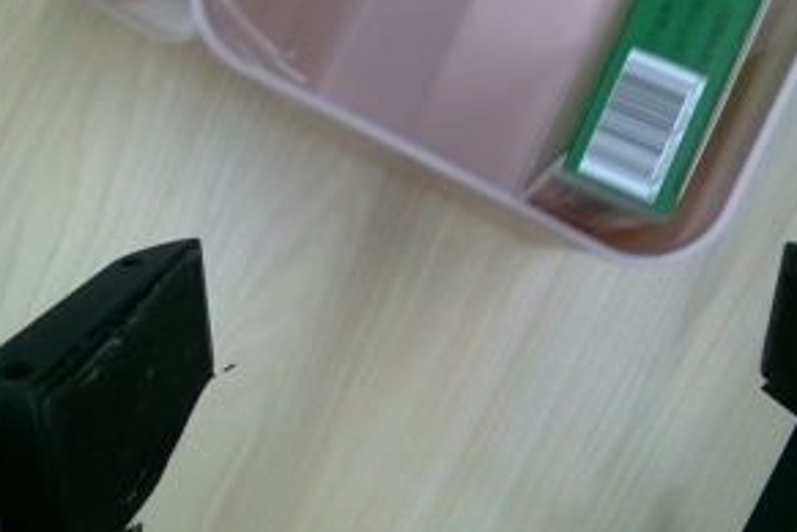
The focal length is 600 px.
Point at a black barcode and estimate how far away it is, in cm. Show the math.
Location: (653, 102)
Edge pixels: (615, 186), (670, 60)
Span in the image = √((670 - 615)² + (186 - 60)²) = 137 px
Real span ≈ 3.2 cm
Depth = focal length · real span / span in the image = 600 · 3.2 / 137 = 14.0 cm
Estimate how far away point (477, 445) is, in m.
0.28
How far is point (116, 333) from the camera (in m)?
0.07
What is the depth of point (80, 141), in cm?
28.6
